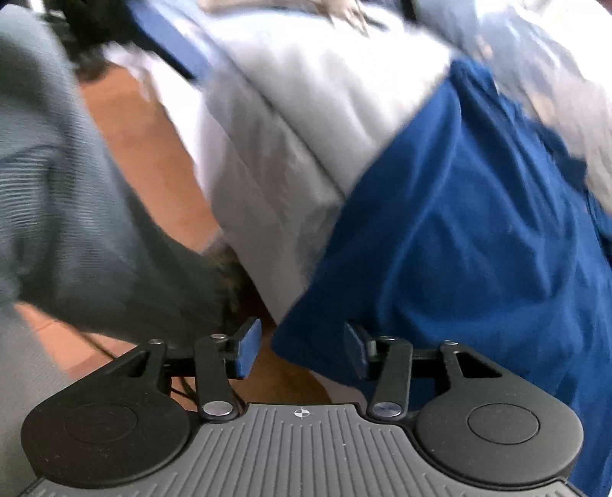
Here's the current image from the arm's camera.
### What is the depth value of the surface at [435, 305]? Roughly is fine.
14 cm

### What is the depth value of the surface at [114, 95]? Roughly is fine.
79 cm

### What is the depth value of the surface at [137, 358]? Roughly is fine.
8 cm

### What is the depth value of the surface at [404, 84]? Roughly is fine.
22 cm

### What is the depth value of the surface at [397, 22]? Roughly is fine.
47 cm

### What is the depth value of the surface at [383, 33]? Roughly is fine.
30 cm

